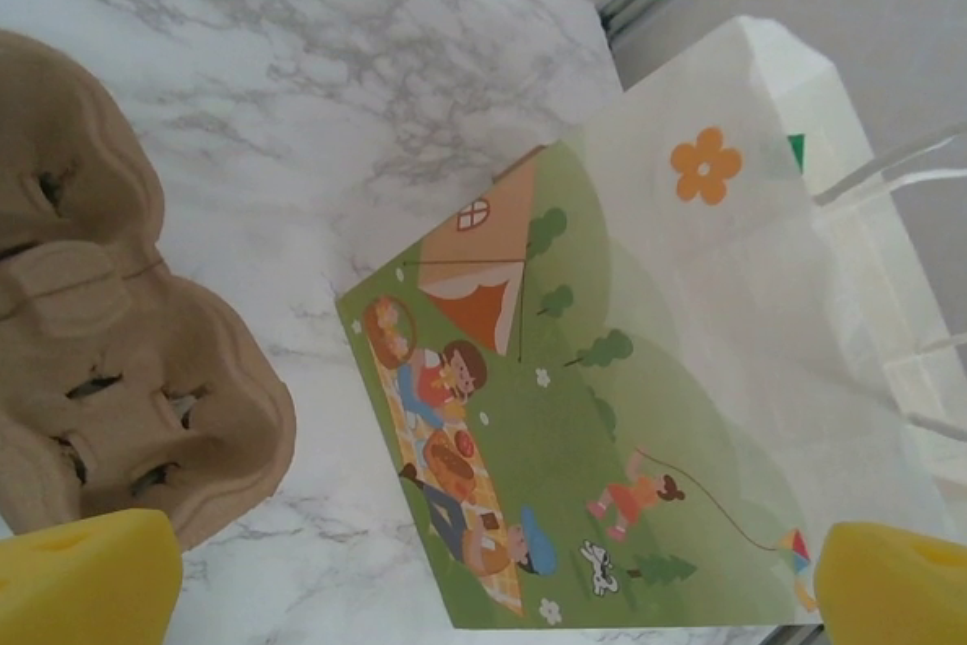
Because of the brown pulp cup carrier, which side of the frame is the safe lane, left or right? right
Would the test x < width / 2 evaluate to true for the bag seen at (634, 336)? no
If the brown pulp cup carrier were removed, would the number of items to the left of the gripper, from the camera's view, go down? yes
